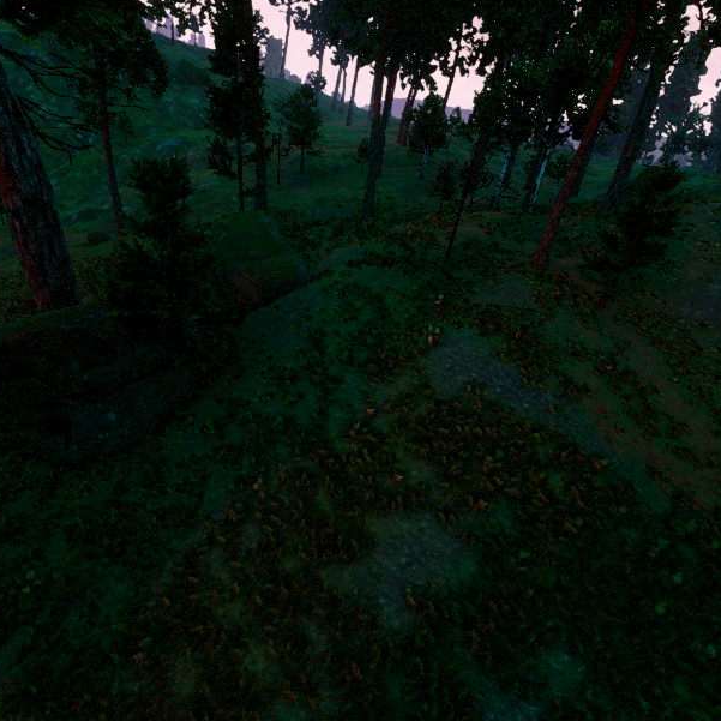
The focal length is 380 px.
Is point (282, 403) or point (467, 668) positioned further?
point (282, 403)

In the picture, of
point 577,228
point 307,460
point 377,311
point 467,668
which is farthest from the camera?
point 577,228

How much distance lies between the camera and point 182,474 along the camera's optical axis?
1218 cm

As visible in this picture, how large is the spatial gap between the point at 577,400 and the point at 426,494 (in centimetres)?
607

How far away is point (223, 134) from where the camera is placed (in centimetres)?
2812

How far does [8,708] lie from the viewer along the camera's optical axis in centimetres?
818

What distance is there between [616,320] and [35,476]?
24.8 m

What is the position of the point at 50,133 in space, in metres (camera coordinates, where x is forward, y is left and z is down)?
(52.54, 41.96, -30.84)

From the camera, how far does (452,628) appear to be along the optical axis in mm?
8229

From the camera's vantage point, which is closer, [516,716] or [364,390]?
[516,716]

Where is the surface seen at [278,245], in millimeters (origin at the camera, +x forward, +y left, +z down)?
(22011, 4650, -6622)

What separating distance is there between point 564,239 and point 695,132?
8153 cm

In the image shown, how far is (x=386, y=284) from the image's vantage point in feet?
60.5

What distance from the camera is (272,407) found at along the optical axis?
13508 millimetres

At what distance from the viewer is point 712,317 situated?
1821 centimetres

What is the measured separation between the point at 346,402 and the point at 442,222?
19.1m

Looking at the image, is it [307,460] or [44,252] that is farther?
[44,252]

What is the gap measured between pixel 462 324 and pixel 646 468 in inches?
292

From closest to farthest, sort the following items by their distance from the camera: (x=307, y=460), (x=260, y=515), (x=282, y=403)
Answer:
1. (x=260, y=515)
2. (x=307, y=460)
3. (x=282, y=403)

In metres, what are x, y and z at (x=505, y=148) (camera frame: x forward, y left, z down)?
(73.14, -28.10, -41.07)

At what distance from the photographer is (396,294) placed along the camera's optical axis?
17.5m

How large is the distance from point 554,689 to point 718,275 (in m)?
21.7

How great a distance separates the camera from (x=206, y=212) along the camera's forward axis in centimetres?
3799
